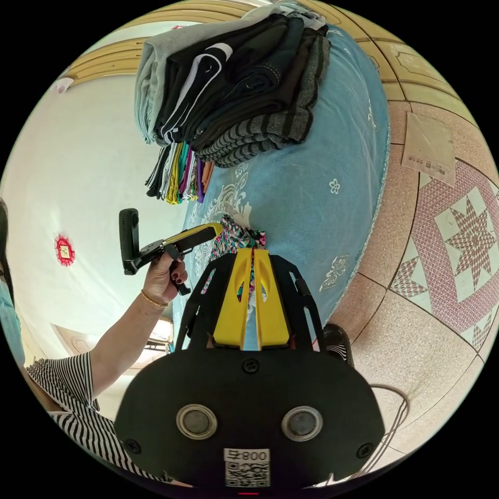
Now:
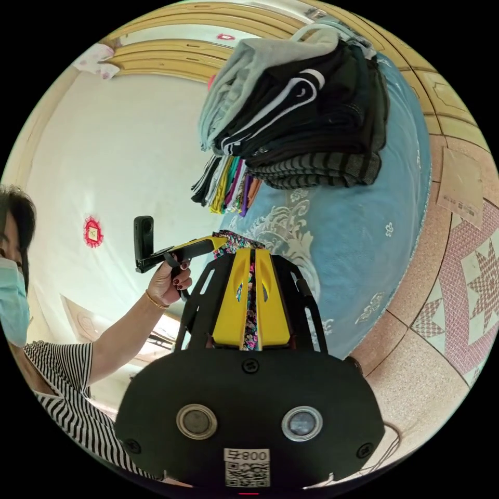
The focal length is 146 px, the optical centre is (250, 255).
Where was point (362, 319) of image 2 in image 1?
[327, 286]
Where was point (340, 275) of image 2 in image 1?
[283, 241]
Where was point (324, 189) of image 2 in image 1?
[259, 157]
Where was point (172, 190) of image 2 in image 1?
[131, 189]
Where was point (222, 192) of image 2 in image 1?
[175, 181]
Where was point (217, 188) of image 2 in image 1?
[169, 178]
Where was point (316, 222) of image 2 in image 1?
[252, 191]
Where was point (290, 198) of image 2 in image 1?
[235, 174]
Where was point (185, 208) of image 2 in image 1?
[147, 205]
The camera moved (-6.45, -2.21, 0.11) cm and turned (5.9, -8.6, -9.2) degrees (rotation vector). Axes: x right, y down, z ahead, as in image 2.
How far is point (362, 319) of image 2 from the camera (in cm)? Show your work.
In image 1: (327, 286)
Lens distortion: too large to triangulate
Estimated depth ≈ 28.4 cm
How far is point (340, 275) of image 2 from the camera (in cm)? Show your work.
In image 1: (283, 241)
Lens distortion: too large to triangulate
Estimated depth ≈ 21.8 cm
